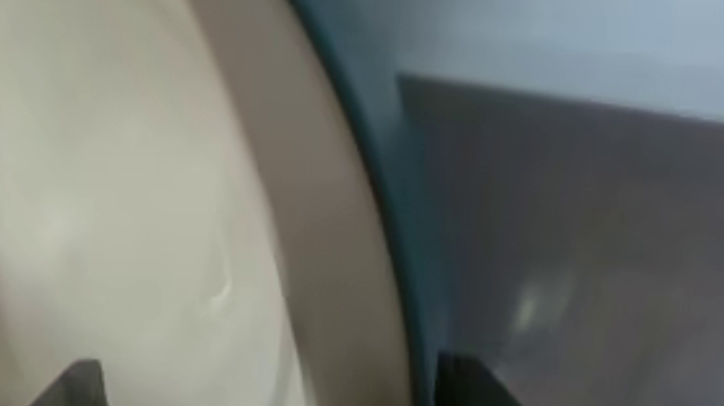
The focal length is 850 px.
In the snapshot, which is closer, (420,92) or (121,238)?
(420,92)

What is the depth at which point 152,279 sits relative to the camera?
0.180m

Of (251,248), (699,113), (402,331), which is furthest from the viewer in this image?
(251,248)

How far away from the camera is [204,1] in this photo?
0.092 m

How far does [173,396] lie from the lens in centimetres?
18.4

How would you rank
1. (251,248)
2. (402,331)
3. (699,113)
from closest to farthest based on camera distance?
(402,331)
(699,113)
(251,248)

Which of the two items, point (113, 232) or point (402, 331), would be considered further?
point (113, 232)

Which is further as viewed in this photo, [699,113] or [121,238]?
[121,238]

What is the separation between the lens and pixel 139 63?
0.165 meters

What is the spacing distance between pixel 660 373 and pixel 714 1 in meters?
0.064

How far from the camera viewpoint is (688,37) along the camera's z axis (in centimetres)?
13.6

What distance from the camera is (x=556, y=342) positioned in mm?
163

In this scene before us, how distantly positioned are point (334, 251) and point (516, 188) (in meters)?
0.066

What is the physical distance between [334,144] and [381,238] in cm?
1.3

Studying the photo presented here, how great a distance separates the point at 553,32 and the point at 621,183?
0.028 metres

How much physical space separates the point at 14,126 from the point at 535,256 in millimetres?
117

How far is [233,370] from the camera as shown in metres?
0.175

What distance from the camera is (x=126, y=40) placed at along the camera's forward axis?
0.540ft

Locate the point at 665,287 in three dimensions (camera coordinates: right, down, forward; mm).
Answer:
(50, 13, 151)

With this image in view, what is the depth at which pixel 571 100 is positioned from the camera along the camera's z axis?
0.146 meters

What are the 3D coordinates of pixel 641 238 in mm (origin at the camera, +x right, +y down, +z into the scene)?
(46, 5, 150)

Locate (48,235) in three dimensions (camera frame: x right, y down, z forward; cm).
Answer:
(-7.3, 0.8, 19.1)

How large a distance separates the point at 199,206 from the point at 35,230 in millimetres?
51
